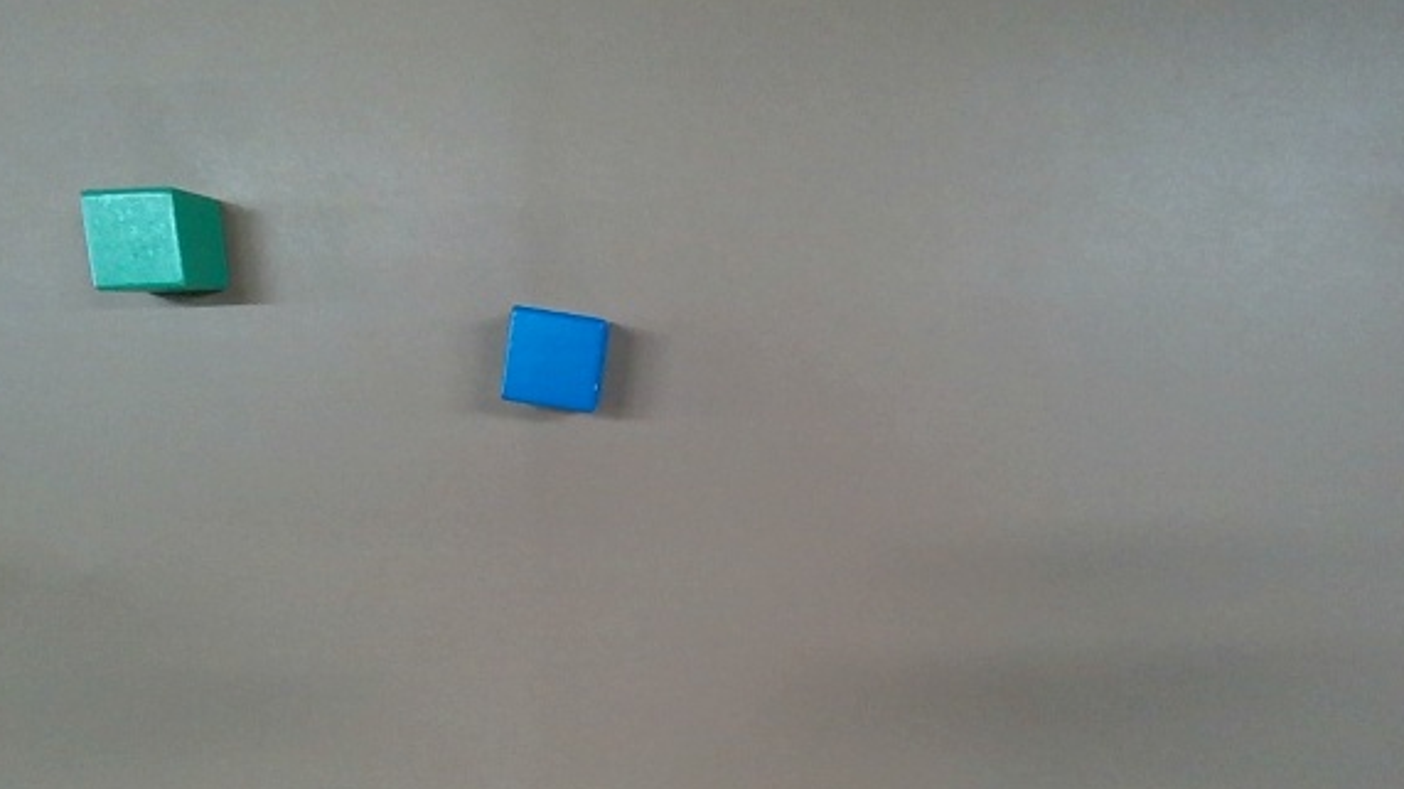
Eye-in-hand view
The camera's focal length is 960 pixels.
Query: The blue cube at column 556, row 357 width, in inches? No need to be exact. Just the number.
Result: 2
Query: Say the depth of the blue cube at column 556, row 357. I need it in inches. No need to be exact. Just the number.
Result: 20
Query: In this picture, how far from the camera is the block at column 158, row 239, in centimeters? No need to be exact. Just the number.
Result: 49
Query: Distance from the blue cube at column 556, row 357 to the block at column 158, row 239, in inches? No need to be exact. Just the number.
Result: 8
